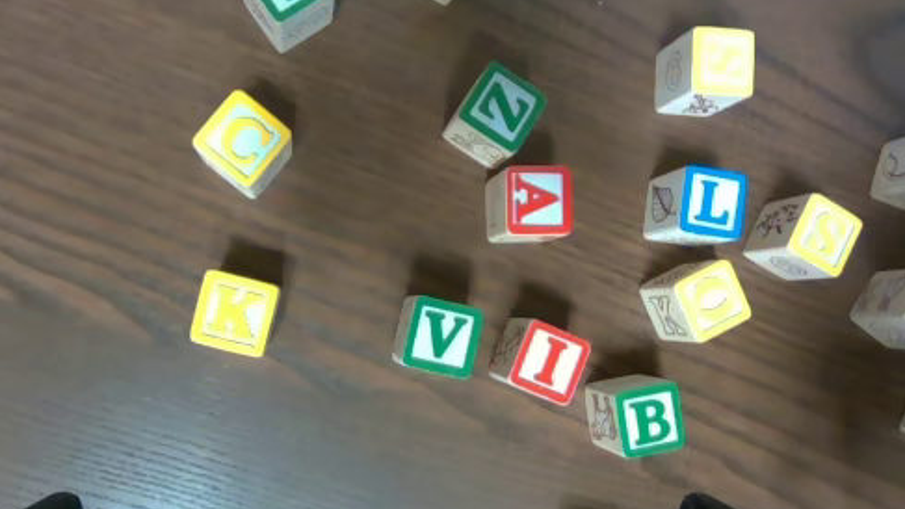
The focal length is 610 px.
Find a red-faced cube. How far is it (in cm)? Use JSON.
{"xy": [541, 355], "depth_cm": 25.8}
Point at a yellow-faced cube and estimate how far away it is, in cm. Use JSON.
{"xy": [244, 138], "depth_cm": 24.3}
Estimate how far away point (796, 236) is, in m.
0.272
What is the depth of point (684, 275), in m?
0.272
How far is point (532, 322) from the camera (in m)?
0.259
